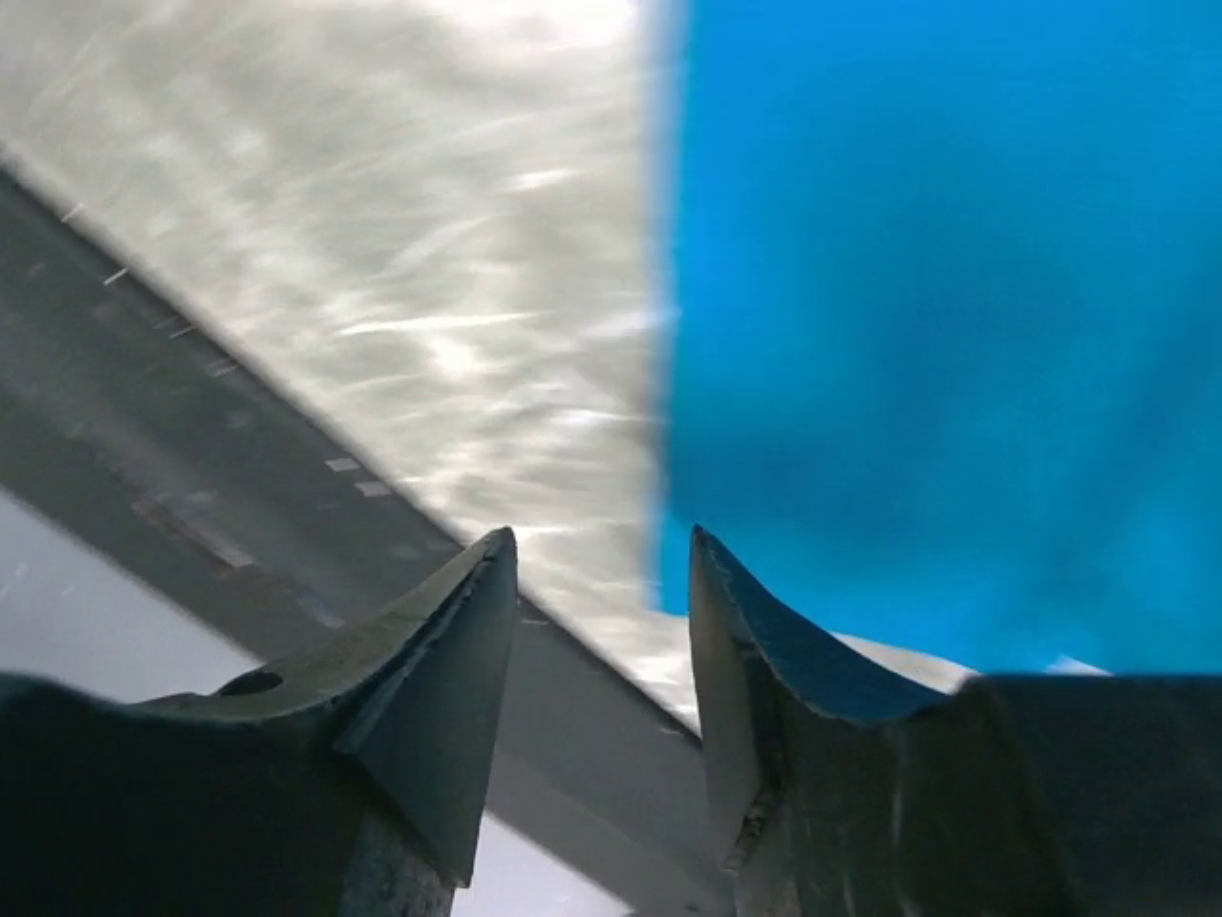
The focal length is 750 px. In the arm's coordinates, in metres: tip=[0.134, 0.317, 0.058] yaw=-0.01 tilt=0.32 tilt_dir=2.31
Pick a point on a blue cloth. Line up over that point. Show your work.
Blue cloth: at (948, 239)
Where the gripper would land: (645, 426)
Offset right in the picture ~ 0.057 m
Offset up in the picture ~ 0.053 m
Picture right, in the arm's axes = (cos(yaw), sin(yaw)) = (cos(-0.01), sin(-0.01)) = (1.000, -0.010)
Picture up, in the arm's axes = (-sin(yaw), cos(yaw)) = (0.010, 1.000)
Move = offset right * picture right + offset up * picture up = 0.057 * (1.000, -0.010) + 0.053 * (0.010, 1.000) = (0.058, 0.052) m
New position = tip + move = (0.134, 0.317) + (0.058, 0.052) = (0.192, 0.369) m
Length of the move = sqrt(0.058**2 + 0.052**2) = 0.078 m
Lined up before the move (within 0.02 m)? 0.078 >= 0.02, so no
